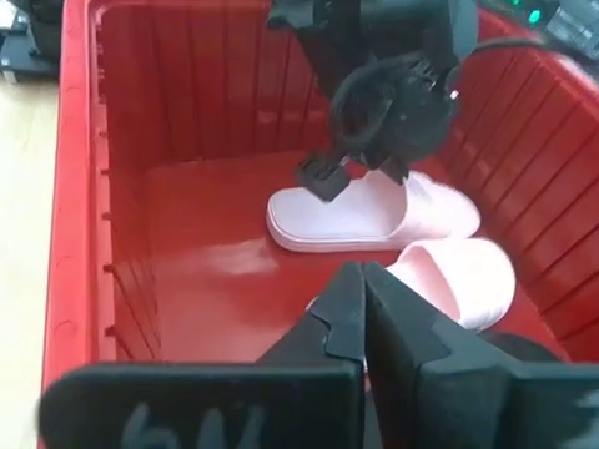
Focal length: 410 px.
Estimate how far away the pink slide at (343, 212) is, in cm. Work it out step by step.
Actual size ~ 25.7 cm
Endpoints: (267, 215), (475, 207)
Size in the image = sqrt((475 - 267)**2 + (215 - 207)**2) = 208 px
Distance from the camera = focal length * actual size / size in the image = 410 * 25.7 / 208 = 50.7 cm
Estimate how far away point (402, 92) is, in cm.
33.2
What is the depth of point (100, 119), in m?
0.254
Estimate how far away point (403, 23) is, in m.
0.283
